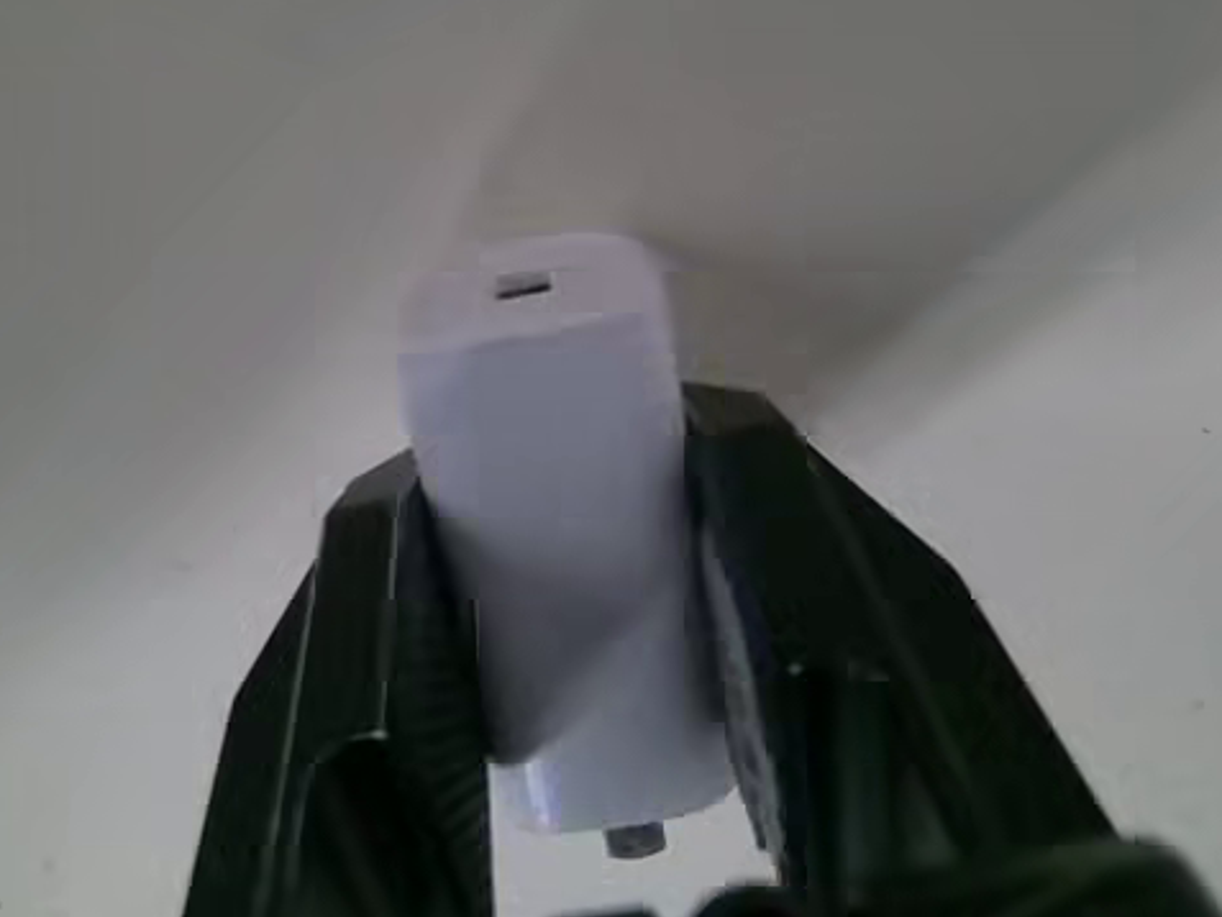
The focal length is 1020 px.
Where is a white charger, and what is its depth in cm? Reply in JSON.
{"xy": [562, 485], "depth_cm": 7.8}
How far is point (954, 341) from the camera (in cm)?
10.9
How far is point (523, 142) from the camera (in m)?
0.107
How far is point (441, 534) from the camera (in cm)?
8.0
